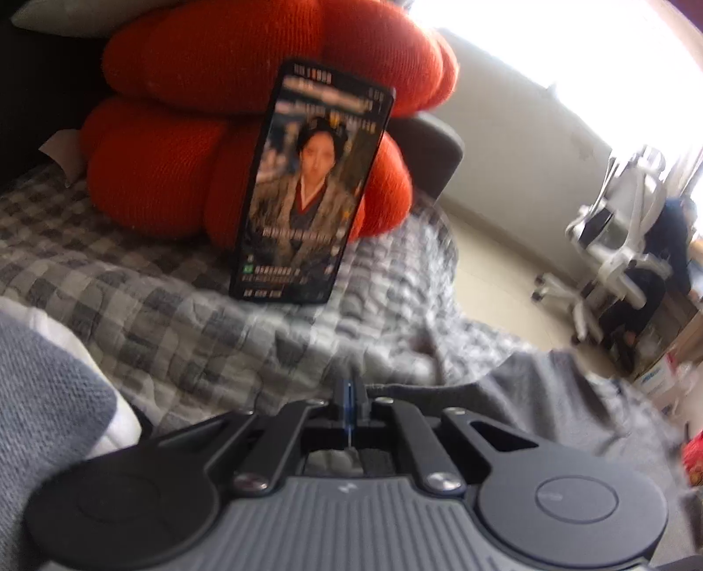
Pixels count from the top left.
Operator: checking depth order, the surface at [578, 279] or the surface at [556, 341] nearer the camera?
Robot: the surface at [556, 341]
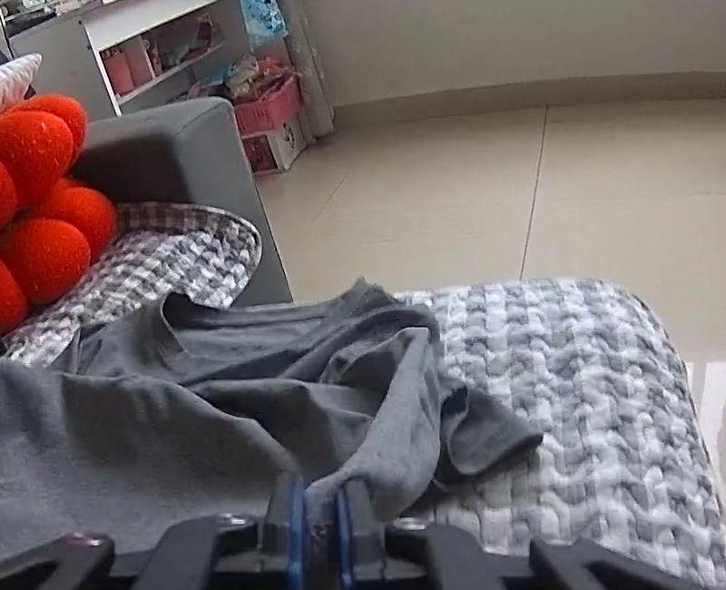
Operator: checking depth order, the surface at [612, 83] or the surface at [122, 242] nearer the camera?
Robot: the surface at [122, 242]
